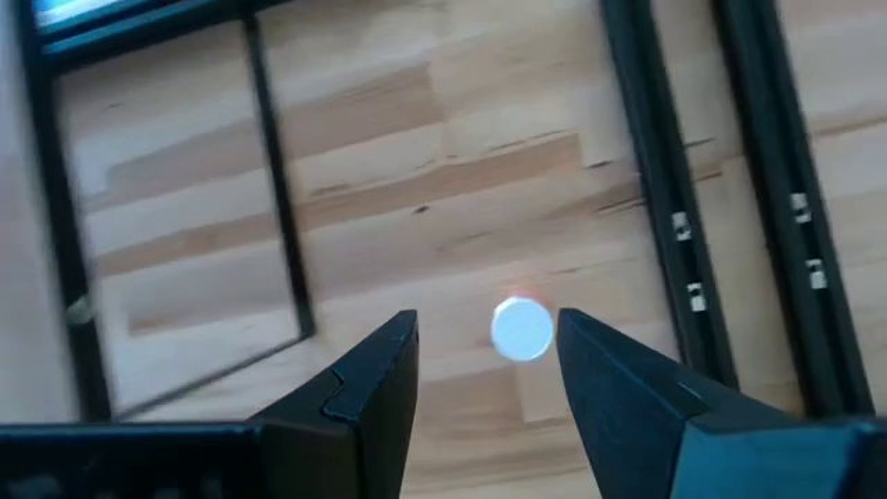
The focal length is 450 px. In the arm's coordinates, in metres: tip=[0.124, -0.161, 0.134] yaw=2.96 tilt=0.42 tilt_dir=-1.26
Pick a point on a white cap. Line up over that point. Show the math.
White cap: pixel (521, 327)
Spot straight below the gripper: (518, 295)
Gap right in the image ≈ 0.002 m
Gap up in the image ≈ -0.014 m
Image right, in the arm's axes = (cos(yaw), sin(yaw)) = (cos(2.96), sin(2.96)) = (-0.984, 0.181)
Image up, in the arm's axes = (-sin(yaw), cos(yaw)) = (-0.181, -0.984)
Move = gap right * image right + gap up * image up = 0.002 * (-0.984, 0.181) + (-0.014) * (-0.181, -0.984) = (0.001, 0.014) m
Target = tip + move = (0.124, -0.161) + (0.001, 0.014) = (0.125, -0.147) m
Length of the move = sqrt(0.001^2 + 0.014^2) = 0.014 m
Already lined up (within 0.02 m)? 0.014 < 0.02, so yes
